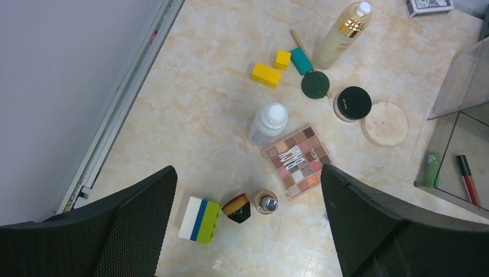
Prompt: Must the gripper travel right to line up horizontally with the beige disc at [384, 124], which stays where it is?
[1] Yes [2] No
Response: [1]

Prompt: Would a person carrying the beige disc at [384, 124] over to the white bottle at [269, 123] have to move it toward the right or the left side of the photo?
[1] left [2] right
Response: [1]

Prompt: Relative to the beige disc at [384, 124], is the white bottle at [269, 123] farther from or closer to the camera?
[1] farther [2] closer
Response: [2]

